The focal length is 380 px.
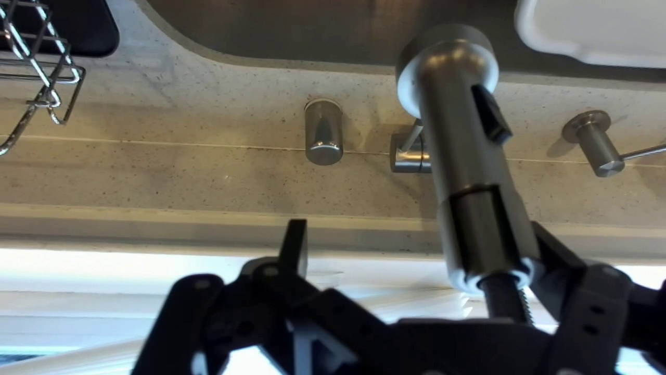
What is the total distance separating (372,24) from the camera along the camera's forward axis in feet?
1.547

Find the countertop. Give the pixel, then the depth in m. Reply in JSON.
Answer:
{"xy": [234, 104], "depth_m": 0.448}

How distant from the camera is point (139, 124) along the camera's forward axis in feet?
1.553

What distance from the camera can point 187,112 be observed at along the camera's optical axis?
458 mm

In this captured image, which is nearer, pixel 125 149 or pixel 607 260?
pixel 607 260

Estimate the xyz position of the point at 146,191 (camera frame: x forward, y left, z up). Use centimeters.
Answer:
(45.6, 22.5, -0.3)

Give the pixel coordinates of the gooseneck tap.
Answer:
(468, 151)

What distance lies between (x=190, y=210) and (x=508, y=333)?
0.413m

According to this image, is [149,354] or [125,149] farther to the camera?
[125,149]

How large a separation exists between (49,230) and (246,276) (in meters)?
0.417

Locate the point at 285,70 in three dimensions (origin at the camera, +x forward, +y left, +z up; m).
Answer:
(0.410, 0.054, 0.127)

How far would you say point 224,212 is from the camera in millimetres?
449

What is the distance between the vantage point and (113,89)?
0.430m

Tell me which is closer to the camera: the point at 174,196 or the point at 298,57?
the point at 298,57

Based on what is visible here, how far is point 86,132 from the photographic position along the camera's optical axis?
48.3 cm

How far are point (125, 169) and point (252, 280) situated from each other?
1.421 ft

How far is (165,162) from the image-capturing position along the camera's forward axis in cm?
48.1

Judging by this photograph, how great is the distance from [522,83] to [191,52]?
0.359 metres

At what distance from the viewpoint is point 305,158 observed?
1.648 feet
